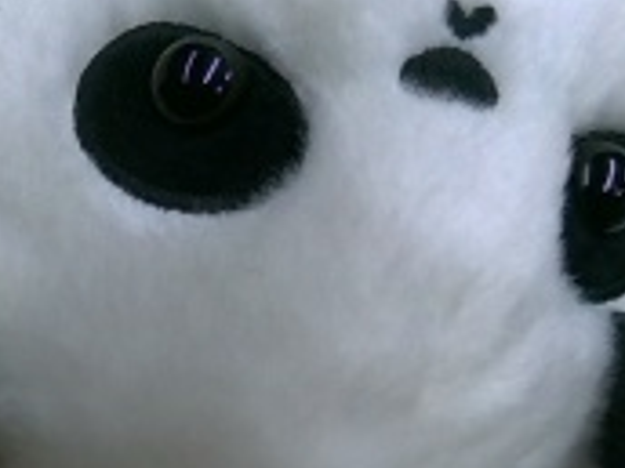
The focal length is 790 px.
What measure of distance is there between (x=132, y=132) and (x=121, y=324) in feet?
0.065

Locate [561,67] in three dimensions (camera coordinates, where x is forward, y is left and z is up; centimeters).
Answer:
(8.3, -2.4, 1.6)

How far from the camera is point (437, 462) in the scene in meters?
0.091

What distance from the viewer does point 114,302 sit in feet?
0.257

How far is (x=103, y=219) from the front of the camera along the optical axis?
7.9cm

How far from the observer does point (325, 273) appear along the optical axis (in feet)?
0.273

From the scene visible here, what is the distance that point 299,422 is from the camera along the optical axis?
78 mm

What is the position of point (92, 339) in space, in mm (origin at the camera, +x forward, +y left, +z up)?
(79, 23, -11)

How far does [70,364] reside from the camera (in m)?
0.079

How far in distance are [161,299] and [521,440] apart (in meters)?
0.040

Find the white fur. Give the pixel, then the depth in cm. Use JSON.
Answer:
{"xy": [314, 226], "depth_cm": 8.9}

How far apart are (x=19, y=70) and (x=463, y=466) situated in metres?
0.066

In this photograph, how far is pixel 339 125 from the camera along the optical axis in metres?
0.088

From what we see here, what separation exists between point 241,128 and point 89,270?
0.070 feet

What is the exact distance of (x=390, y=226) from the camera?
0.290 feet
